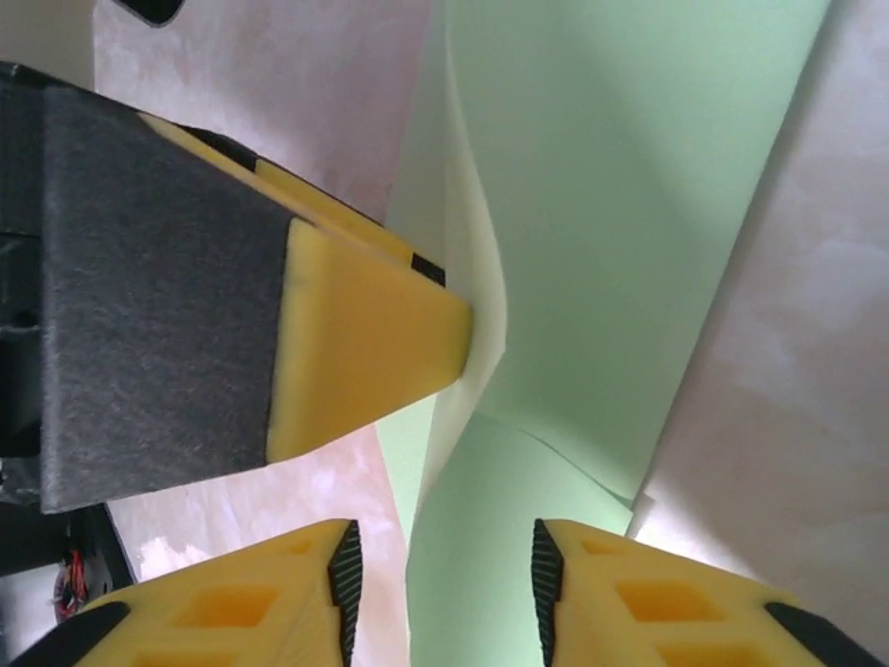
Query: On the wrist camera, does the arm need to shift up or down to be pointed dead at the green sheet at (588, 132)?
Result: up
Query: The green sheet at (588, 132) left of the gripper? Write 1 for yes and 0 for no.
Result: 0
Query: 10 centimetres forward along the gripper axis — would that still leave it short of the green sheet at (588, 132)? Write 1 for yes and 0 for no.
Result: 0
